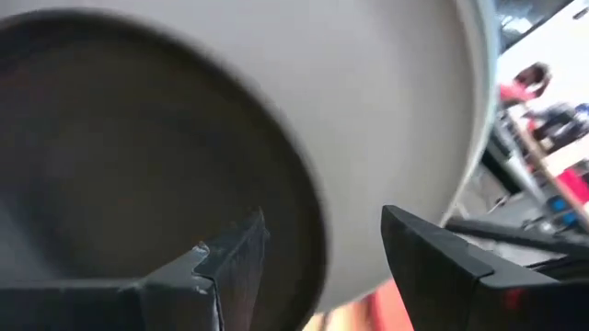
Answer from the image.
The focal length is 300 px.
Measured from the camera, the surface at (189, 151) is 14.8 cm away.
Measured from the camera, the surface at (440, 206) is 16.9 cm away.
Measured from the camera, the surface at (444, 119) is 14.4 cm away.
Measured from the camera, the surface at (513, 285) is 5.1 cm away.
Measured from the camera, the surface at (385, 166) is 16.0 cm away.
Measured from the camera, the surface at (244, 158) is 14.2 cm away.
From where the picture was taken, the surface at (249, 71) is about 14.5 cm away.
